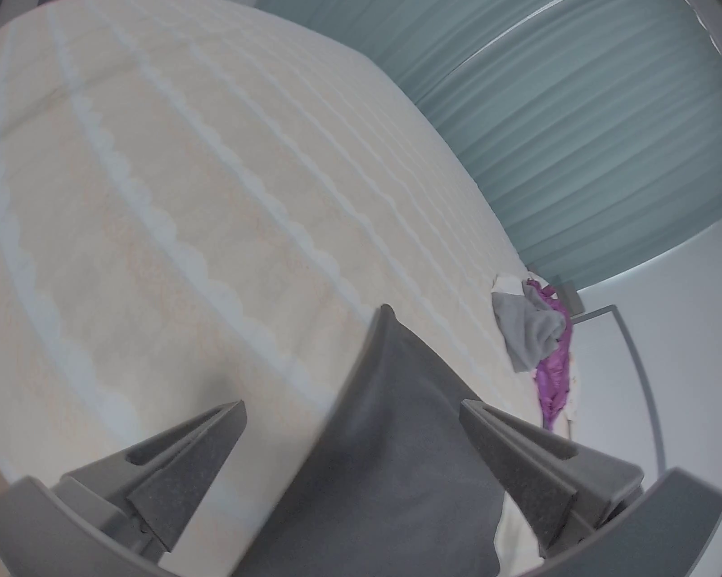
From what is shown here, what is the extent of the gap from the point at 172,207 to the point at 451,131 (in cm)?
157.8

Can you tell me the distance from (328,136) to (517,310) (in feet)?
1.448

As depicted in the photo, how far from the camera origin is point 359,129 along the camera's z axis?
325 millimetres

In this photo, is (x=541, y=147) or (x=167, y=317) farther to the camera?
(x=541, y=147)

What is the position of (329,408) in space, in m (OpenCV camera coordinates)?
(-0.019, 0.074, 0.133)

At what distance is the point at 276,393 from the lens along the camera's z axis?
0.380ft

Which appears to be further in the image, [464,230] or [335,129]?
[464,230]

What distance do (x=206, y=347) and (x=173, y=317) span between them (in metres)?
0.023

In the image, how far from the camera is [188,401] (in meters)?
0.086

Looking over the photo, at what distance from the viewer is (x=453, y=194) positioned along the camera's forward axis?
57.2cm

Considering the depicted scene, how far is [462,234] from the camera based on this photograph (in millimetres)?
456

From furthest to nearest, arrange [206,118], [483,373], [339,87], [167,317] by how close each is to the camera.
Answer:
1. [339,87]
2. [483,373]
3. [206,118]
4. [167,317]

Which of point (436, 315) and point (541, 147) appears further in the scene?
point (541, 147)

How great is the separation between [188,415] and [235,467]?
3.4 cm

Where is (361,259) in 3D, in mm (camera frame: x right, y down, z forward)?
(0, -26, 205)

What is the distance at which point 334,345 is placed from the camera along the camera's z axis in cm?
15.4

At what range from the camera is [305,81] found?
0.934 feet

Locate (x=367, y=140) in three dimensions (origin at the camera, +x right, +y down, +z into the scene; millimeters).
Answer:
(11, -229, 326)

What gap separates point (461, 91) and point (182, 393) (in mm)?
1678

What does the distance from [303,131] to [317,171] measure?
64mm

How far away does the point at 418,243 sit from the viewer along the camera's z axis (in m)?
0.293

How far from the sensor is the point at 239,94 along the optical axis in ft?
0.594

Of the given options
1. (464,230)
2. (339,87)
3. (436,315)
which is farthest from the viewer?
(464,230)
